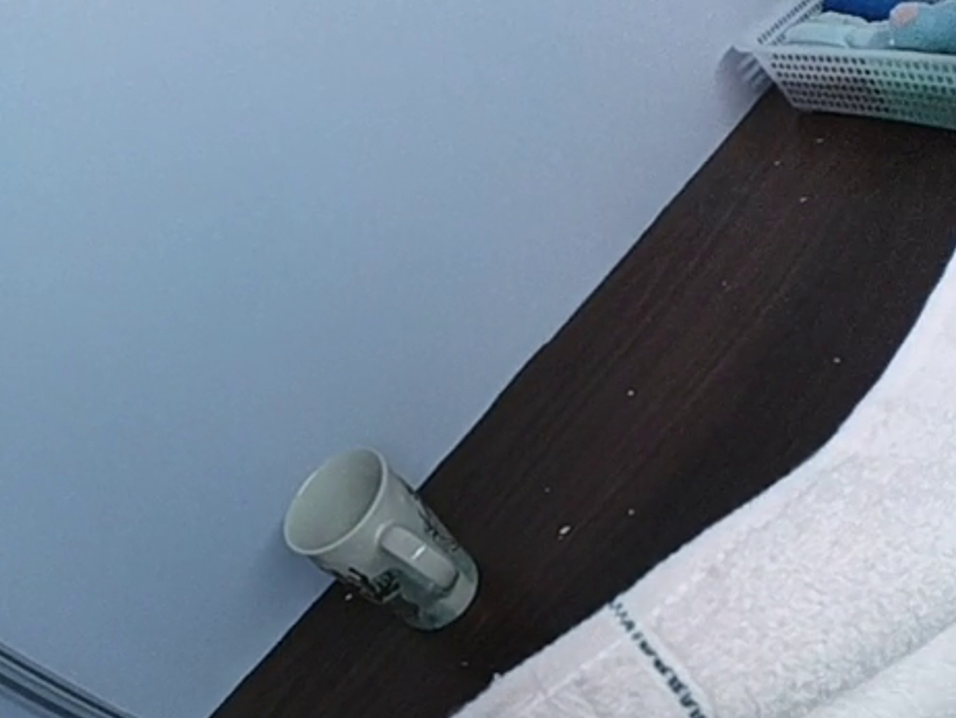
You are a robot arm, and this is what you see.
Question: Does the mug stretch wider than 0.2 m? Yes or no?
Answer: no

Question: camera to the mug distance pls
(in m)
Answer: Somewhere near 0.452 m.

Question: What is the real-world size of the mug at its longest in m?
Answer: Best guess, 0.157 m.

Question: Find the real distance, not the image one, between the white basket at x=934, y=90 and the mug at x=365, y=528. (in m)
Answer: That's roughly 0.648 m.

